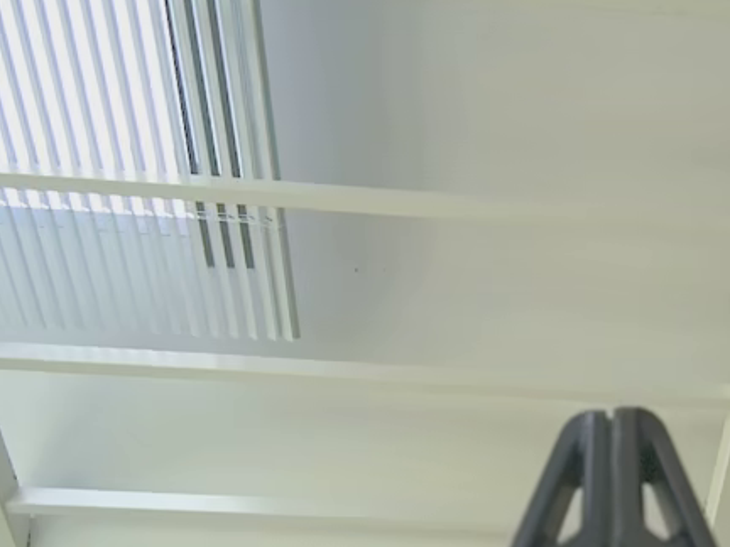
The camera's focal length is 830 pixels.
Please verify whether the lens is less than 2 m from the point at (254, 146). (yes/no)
yes
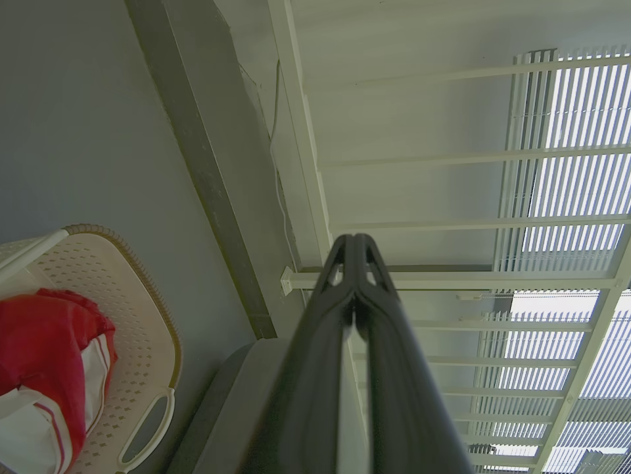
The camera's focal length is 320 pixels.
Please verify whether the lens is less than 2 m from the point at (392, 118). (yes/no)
yes
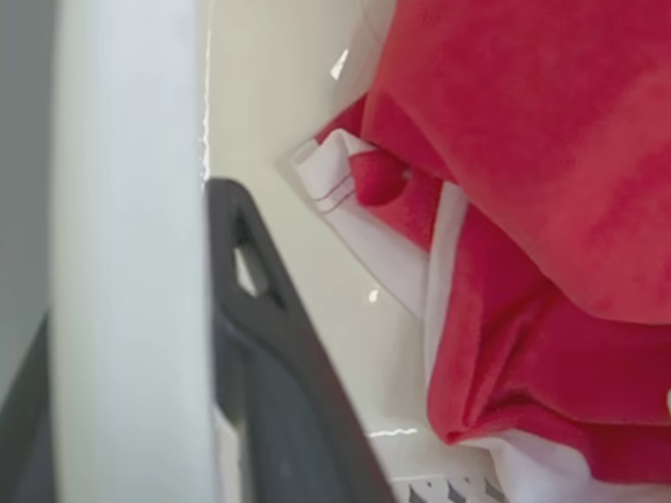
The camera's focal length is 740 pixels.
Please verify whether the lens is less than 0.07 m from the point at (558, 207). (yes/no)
no
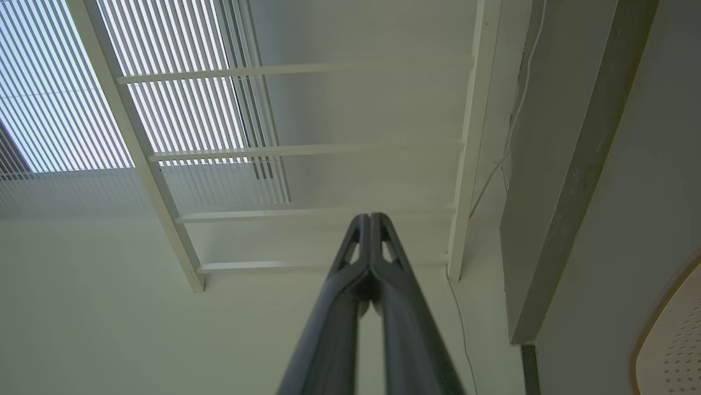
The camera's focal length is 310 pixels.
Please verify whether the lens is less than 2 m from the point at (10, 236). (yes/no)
yes
